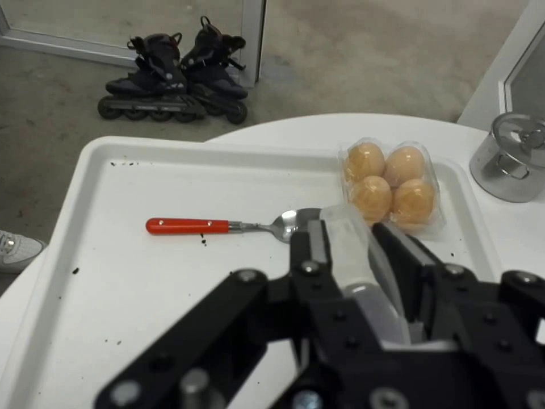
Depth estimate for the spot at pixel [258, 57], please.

1.596 m

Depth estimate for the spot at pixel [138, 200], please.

0.459 m

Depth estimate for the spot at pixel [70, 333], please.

0.372 m

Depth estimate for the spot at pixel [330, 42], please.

1.966 m

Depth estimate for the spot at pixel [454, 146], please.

0.562 m

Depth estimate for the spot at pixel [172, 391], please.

0.084 m

